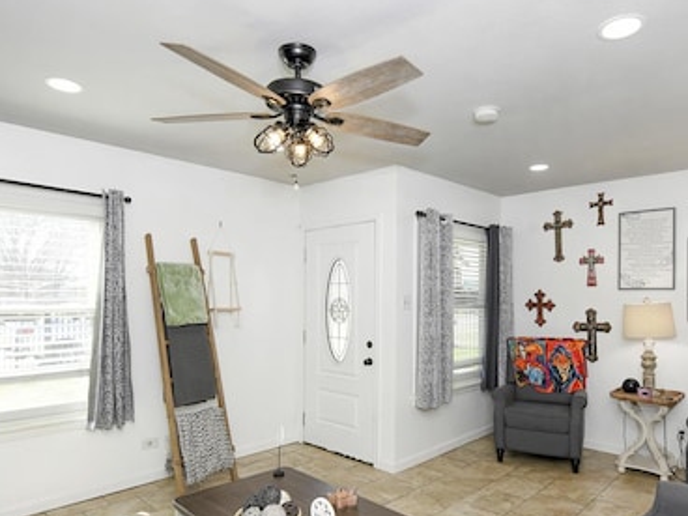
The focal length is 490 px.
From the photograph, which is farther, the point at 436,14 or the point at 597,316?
the point at 597,316

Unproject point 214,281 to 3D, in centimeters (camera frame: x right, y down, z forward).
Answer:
(-108, 21, 422)

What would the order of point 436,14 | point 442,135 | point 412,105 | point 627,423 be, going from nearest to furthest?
point 436,14 < point 412,105 < point 442,135 < point 627,423

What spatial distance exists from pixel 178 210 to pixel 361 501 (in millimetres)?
2726

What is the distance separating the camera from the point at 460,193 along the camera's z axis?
4697 mm

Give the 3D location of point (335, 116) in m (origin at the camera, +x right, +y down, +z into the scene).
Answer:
(-0.03, -0.61, 2.21)

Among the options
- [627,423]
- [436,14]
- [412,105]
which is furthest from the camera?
[627,423]

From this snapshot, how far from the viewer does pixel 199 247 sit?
415cm

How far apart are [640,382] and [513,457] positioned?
1297 millimetres

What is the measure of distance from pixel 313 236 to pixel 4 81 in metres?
2.57

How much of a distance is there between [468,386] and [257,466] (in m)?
2.10

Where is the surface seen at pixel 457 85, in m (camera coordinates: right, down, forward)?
(0.59, -0.88, 2.58)

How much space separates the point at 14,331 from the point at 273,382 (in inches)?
80.5

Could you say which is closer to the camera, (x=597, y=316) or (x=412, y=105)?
(x=412, y=105)

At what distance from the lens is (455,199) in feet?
15.2

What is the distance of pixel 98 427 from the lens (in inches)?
136

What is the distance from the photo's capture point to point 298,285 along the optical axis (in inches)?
188

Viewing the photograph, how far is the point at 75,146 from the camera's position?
360cm

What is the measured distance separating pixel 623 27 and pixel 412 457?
11.1ft

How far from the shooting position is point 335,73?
2.47m

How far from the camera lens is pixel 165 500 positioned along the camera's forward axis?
11.3 ft

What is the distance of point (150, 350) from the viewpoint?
3.82 metres
